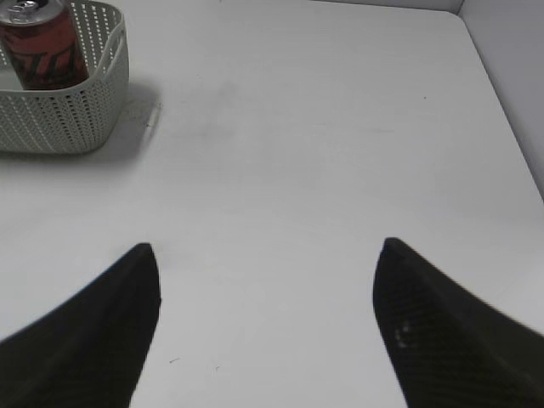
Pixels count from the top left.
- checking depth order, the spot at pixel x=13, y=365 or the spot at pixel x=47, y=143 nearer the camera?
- The spot at pixel x=13, y=365.
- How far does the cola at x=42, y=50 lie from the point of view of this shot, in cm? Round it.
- 33 centimeters.
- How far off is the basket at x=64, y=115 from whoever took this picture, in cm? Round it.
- 36 centimeters.
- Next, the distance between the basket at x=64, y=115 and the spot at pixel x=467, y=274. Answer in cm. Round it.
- 36 centimeters.
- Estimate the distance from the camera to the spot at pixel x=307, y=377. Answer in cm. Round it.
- 29 centimeters.
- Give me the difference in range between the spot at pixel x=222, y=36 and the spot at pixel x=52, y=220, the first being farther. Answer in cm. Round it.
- 19 centimeters.
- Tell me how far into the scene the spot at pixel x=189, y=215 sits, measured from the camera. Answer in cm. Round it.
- 37 centimeters.
